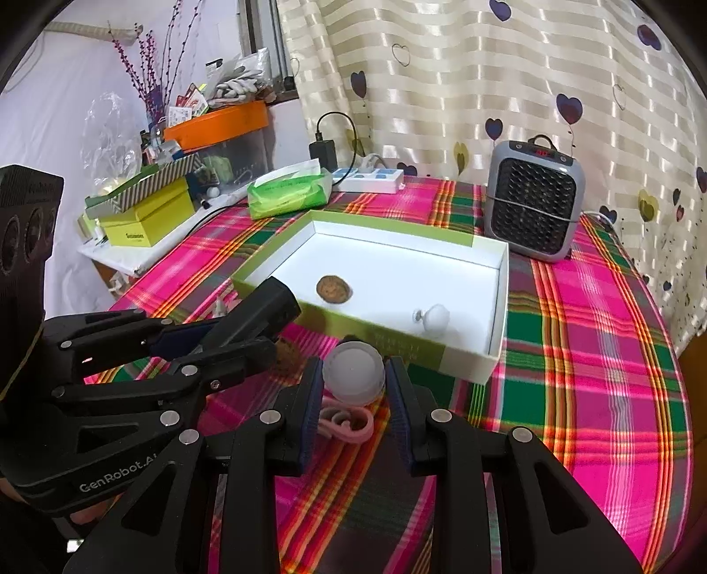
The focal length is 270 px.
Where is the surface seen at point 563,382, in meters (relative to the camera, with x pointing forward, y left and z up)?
(0.161, -0.169, -0.069)

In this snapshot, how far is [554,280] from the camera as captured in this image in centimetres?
24.8

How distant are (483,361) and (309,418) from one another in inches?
4.94

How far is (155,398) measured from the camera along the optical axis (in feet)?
0.243

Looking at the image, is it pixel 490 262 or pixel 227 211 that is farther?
pixel 227 211

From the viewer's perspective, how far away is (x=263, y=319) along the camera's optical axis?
132 millimetres

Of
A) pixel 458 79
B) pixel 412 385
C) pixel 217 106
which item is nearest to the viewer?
pixel 412 385

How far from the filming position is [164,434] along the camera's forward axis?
6.1 centimetres

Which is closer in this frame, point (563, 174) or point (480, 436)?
point (480, 436)

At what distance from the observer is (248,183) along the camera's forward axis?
63.6 cm

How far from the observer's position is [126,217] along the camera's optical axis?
398 mm

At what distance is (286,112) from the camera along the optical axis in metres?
0.587

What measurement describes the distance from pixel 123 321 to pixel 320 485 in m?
0.152

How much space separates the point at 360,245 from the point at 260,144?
525 mm

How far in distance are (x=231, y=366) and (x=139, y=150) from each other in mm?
593

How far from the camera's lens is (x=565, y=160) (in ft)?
0.632

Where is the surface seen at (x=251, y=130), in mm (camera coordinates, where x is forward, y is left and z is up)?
(545, 247, 406)

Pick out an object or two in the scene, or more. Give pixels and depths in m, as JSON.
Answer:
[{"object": "frosted white round cap", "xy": [353, 373], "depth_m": 0.116}, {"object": "small white knob", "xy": [435, 318], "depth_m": 0.200}]
